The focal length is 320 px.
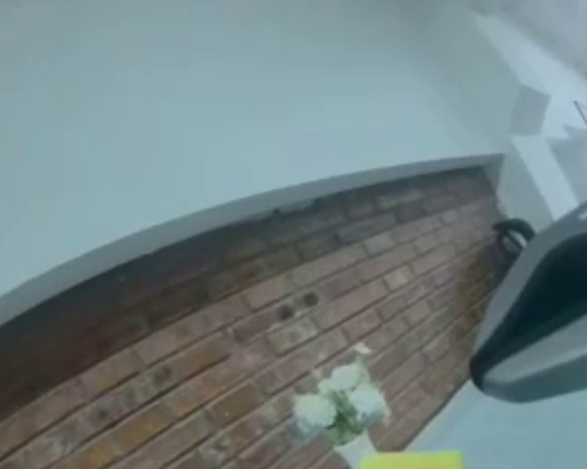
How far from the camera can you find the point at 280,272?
30.52 inches

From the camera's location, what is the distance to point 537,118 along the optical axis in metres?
1.265

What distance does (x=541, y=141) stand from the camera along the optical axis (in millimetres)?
1318

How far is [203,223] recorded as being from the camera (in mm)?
691

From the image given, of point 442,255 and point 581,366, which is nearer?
point 581,366

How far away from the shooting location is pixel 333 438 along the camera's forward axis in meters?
0.414

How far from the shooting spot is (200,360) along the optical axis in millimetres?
631

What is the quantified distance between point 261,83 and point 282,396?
0.746 m

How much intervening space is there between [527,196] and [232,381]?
1340 millimetres

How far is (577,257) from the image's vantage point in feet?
0.373

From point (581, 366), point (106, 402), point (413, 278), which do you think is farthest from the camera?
point (413, 278)

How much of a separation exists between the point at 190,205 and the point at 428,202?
2.585 feet

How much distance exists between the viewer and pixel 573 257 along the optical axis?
115mm

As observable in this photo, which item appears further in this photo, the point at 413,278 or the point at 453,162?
the point at 453,162

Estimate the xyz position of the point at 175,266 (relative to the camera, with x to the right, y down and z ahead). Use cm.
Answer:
(-25.3, 6.0, 70.7)

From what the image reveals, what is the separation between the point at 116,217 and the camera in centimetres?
57.8

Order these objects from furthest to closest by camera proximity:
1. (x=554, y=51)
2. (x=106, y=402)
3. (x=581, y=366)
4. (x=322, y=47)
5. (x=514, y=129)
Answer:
(x=554, y=51) > (x=514, y=129) > (x=322, y=47) > (x=106, y=402) > (x=581, y=366)

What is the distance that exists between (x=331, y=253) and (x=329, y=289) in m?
0.101

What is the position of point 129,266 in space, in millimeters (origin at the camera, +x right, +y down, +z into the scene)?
(-343, 52, 677)

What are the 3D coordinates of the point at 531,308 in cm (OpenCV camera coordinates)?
(10.8, 2.9, 11.6)

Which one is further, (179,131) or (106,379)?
(179,131)

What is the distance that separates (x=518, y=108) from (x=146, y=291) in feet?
4.868

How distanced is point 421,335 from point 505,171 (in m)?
0.926
